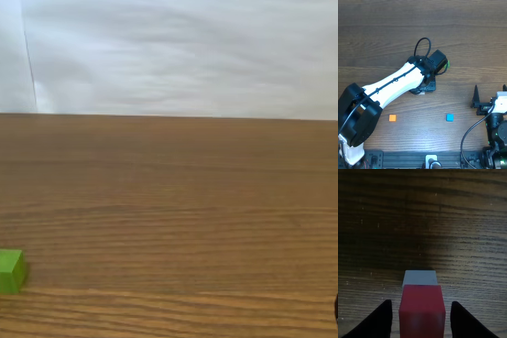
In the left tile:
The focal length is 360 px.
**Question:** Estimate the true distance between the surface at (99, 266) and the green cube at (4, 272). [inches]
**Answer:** approx 3 in

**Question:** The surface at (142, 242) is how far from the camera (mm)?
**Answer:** Somewhere near 367 mm.

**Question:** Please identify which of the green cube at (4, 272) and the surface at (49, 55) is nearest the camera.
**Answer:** The green cube at (4, 272), by the look of it.

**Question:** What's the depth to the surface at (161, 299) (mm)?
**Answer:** It's 306 mm away.

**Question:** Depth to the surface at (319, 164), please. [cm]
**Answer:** I'd estimate 52 cm.

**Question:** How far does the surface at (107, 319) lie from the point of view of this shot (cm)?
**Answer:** Around 29 cm.

